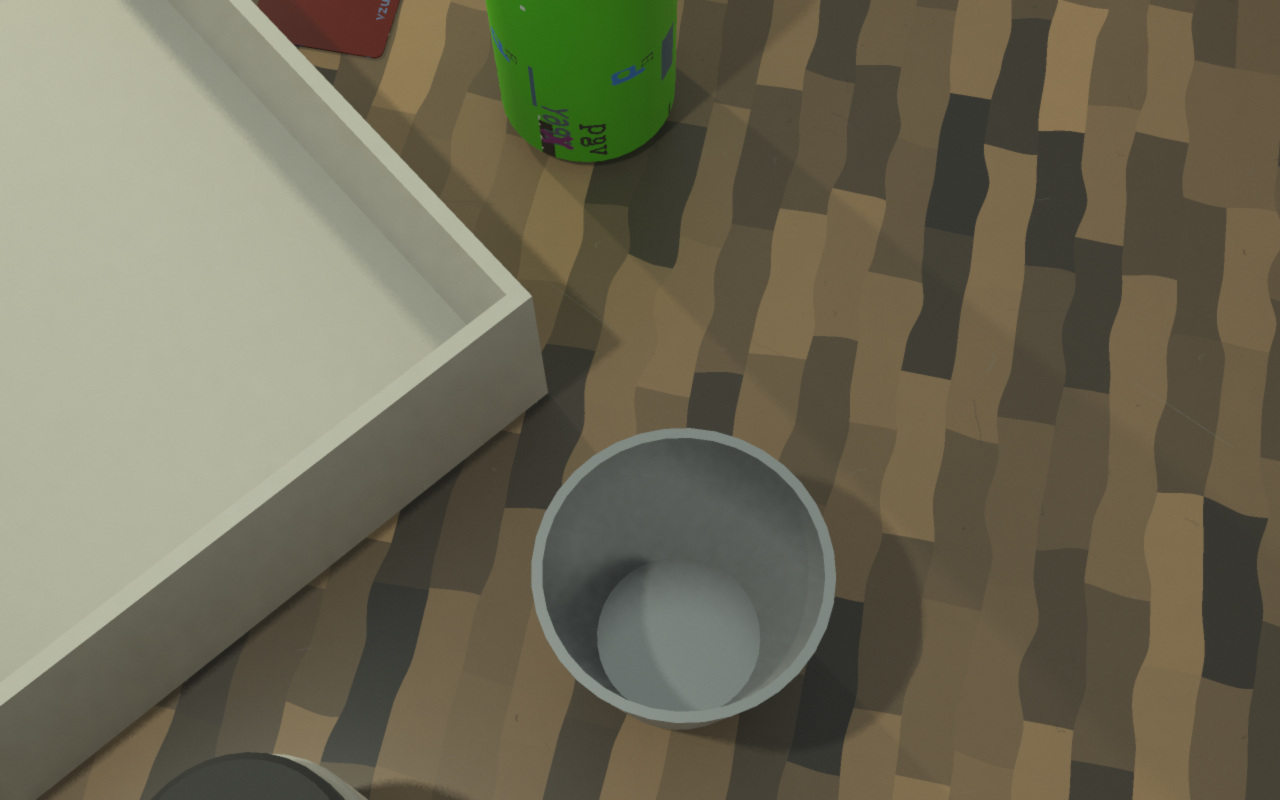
In terms of distance from the camera, does the cup at (x=683, y=576) exceed pixel (x=41, y=677)?
(1) No
(2) Yes
2
Find the depth of pixel (x=649, y=275).
(1) 25.4cm
(2) 53.5cm
(3) 236.5cm
(4) 112.5cm
2
Let me know the depth of pixel (x=98, y=489).
(1) 108.7cm
(2) 50.2cm
(3) 23.2cm
(4) 10.7cm
2
What's the distance from my viewpoint to pixel (x=1253, y=467)?
(1) 31.0cm
(2) 82.3cm
(3) 50.5cm
(4) 19.1cm
3
Pixel (x=481, y=341) is how far from the camera?
(1) 24.0cm
(2) 44.7cm
(3) 83.2cm
2
What distance is pixel (x=151, y=383) from the camera at?
(1) 105.5cm
(2) 36.2cm
(3) 73.8cm
(4) 51.7cm
4
Along the viewing direction, how far away is pixel (x=44, y=600)?
(1) 48.7cm
(2) 123.6cm
(3) 77.6cm
(4) 30.6cm
1
Roughly how far is the cup at (x=683, y=576) from pixel (x=41, y=677) in the actual scene?
(1) 19.6cm
(2) 60.6cm
(3) 34.5cm
1
